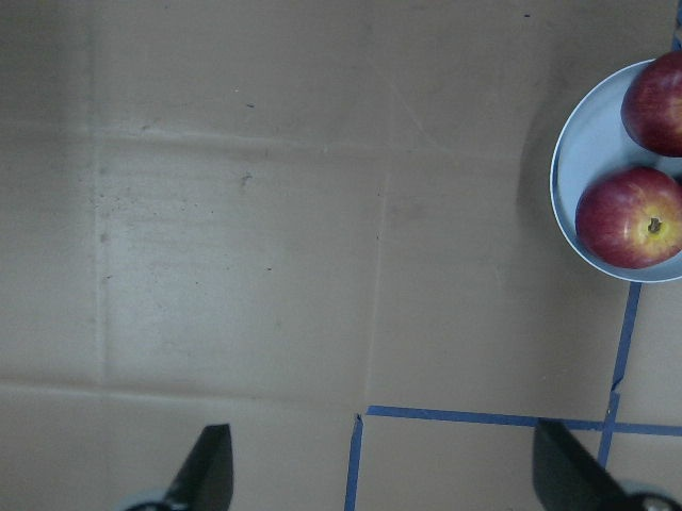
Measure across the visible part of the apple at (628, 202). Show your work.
True size ~ 7.6 cm
Edge pixels: (628, 167), (628, 267)
Apparent size = 267 - 167 = 100 px
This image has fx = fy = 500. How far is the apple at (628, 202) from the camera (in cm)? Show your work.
Depth = focal length * true size / apparent size = 500 * 7.6 / 100 = 38.0 cm
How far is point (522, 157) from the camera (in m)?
0.422
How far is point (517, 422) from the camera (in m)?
0.467
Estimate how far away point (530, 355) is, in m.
0.455
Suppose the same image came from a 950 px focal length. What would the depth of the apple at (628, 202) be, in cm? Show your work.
Depth = focal length * true size / apparent size = 950 * 7.6 / 100 = 72.2 cm
